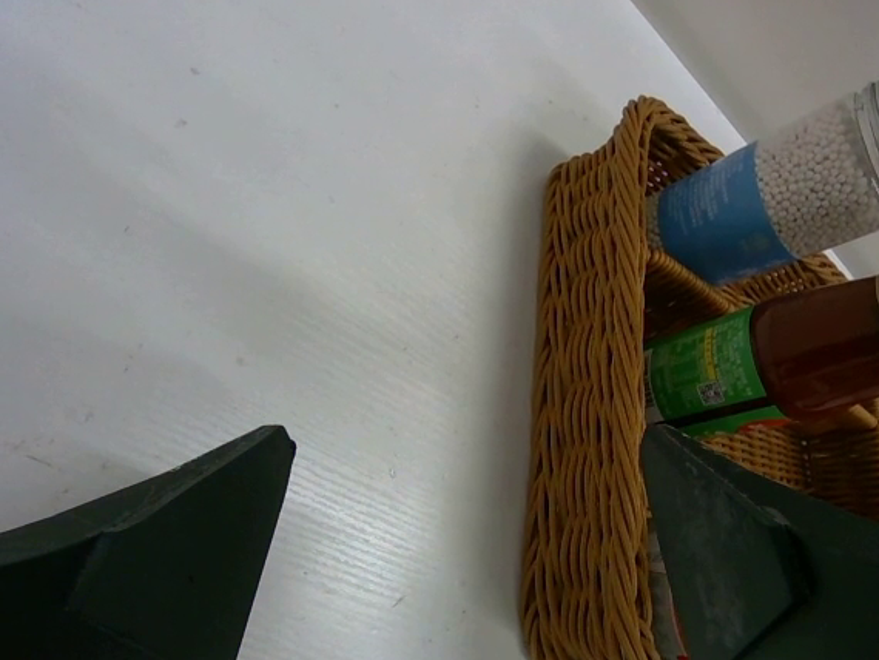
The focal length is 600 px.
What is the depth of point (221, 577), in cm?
11.4
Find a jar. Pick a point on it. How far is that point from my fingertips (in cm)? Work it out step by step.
Where the fingertips would meet: at (462, 439), depth ≈ 14.9 cm
Jar: at (855, 167), depth ≈ 23.6 cm
Forward = object depth − fingertip depth = 23.6 − 14.9 = 8.7 cm
Right of the fingertips ≈ 15.3 cm
Down from the fingertips ≈ -9.8 cm
Total distance = √(forward² + right² + down²) = √(8.7² + 15.3² + (-9.8)²) = 20.1 cm
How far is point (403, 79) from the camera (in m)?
0.285
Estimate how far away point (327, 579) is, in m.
0.199
